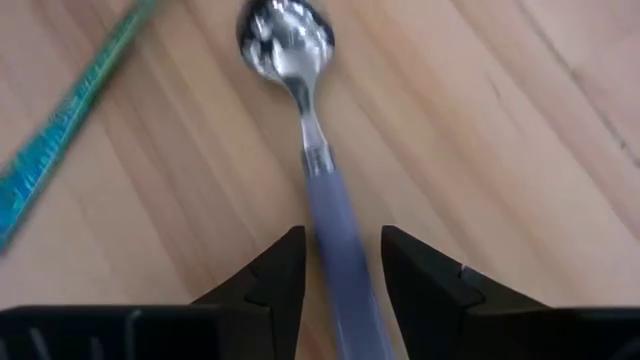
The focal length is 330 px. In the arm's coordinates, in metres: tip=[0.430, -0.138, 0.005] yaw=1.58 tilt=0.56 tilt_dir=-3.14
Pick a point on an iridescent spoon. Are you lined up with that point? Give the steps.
Iridescent spoon: at (25, 174)
Going straight down, the gripper lands at: (348, 237)
Offset right in the image: about -0.112 m
Offset up in the image: about 0.021 m
Image right, in the arm's axes = (cos(yaw), sin(yaw)) = (cos(1.58), sin(1.58)) = (-0.009, 1.000)
Image up, in the arm's axes = (-sin(yaw), cos(yaw)) = (-1.000, -0.009)
Move = offset right * image right + offset up * image up = -0.112 * (-0.009, 1.000) + 0.021 * (-1.000, -0.009) = (-0.020, -0.112) m
Target = tip + move = (0.430, -0.138) + (-0.020, -0.112) = (0.410, -0.250) m
Length of the move = sqrt((-0.020)^2 + (-0.112)^2) = 0.114 m
Lined up (within 0.02 m)? 0.114 >= 0.02, so no
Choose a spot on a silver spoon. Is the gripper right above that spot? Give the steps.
Silver spoon: at (285, 33)
Going straight down, the gripper lands at: (348, 237)
Offset right in the image: about -0.022 m
Offset up in the image: about 0.067 m
Image right, in the arm's axes = (cos(yaw), sin(yaw)) = (cos(1.58), sin(1.58)) = (-0.009, 1.000)
Image up, in the arm's axes = (-sin(yaw), cos(yaw)) = (-1.000, -0.009)
Move = offset right * image right + offset up * image up = -0.022 * (-0.009, 1.000) + 0.067 * (-1.000, -0.009) = (-0.067, -0.023) m
Target = tip + move = (0.430, -0.138) + (-0.067, -0.023) = (0.363, -0.161) m
Length of the move = sqrt((-0.067)^2 + (-0.023)^2) = 0.071 m
Lined up (within 0.02 m)? 0.071 >= 0.02, so no
